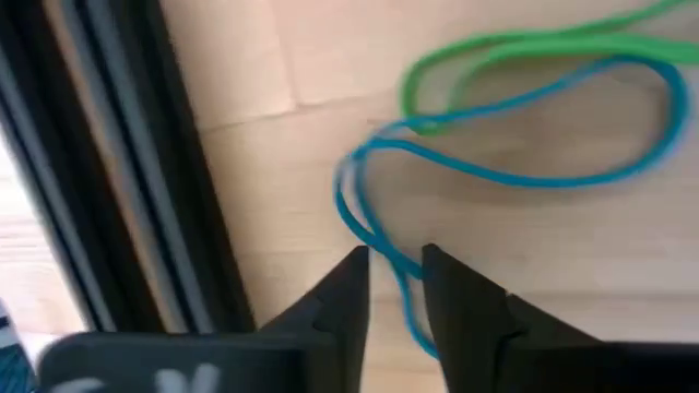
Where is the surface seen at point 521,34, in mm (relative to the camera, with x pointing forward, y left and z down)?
(76, -37, -36)

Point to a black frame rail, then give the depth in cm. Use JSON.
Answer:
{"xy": [125, 163], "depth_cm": 11.2}

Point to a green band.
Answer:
(524, 49)

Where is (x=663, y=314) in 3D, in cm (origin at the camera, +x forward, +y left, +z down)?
(8.4, -7.5, 2.7)

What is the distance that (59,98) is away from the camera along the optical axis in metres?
0.13

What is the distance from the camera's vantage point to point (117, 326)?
0.457ft

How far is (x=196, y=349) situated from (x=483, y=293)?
5.7cm

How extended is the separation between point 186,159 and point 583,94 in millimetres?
109

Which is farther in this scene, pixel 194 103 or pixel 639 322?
pixel 194 103

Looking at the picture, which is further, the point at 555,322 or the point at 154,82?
the point at 154,82

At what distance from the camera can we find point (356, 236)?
10.4 centimetres

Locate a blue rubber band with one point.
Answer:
(513, 174)

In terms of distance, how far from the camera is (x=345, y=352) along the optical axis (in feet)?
0.20

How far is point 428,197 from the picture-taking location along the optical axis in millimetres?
95

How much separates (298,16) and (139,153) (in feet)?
0.21

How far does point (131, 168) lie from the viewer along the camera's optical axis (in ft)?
0.37

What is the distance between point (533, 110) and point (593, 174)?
0.065ft

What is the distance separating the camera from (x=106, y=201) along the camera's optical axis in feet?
0.44

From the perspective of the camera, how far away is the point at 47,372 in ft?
0.12

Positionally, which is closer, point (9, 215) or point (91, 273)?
point (91, 273)
